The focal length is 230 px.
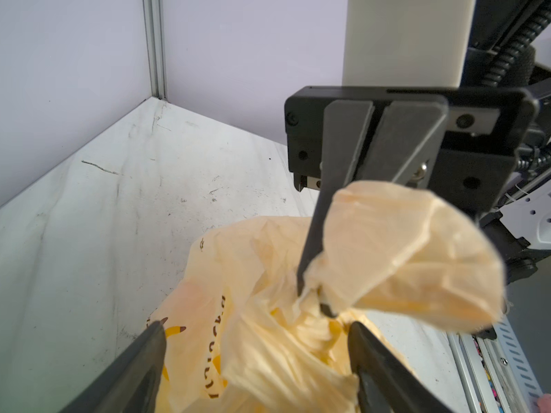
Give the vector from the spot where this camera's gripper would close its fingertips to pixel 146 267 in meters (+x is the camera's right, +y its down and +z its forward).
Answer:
(-0.178, 0.033, 0.227)

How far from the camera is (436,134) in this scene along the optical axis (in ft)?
0.30

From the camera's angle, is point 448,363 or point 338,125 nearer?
point 338,125

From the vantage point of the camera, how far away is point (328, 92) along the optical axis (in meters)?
0.12

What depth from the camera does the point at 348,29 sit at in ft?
0.34

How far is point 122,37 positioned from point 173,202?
1.188 ft

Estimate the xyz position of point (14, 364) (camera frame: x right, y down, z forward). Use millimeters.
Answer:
(-270, 153, 222)

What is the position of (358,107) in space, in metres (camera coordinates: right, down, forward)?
(0.036, -0.040, 0.104)

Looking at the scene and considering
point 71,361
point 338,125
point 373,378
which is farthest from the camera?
point 71,361

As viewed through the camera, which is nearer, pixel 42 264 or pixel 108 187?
pixel 42 264

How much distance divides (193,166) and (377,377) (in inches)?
18.43

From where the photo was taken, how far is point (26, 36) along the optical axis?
0.976 ft

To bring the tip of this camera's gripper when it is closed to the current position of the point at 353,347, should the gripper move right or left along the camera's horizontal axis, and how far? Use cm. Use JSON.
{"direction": "right", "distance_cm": 3.8}

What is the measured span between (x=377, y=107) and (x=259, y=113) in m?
0.58

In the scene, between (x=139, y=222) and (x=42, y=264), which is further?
(x=139, y=222)

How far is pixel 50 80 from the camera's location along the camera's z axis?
0.35m

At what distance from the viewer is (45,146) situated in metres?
0.37

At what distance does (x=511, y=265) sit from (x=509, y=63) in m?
0.36

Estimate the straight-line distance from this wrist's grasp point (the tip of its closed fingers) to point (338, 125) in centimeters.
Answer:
9.0

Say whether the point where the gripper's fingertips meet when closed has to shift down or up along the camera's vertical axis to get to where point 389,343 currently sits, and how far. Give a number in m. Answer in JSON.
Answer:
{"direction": "down", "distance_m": 0.134}

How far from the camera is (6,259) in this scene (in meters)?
0.27

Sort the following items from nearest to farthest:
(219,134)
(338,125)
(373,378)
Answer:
(373,378)
(338,125)
(219,134)

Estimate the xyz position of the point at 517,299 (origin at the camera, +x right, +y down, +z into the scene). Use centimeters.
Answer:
(47.9, 17.4, 50.0)

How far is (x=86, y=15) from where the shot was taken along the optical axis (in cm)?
37.5

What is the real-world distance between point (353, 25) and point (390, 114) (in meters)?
0.04

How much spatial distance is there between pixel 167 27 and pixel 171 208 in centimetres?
43.8

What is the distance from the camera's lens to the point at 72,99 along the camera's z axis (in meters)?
0.39
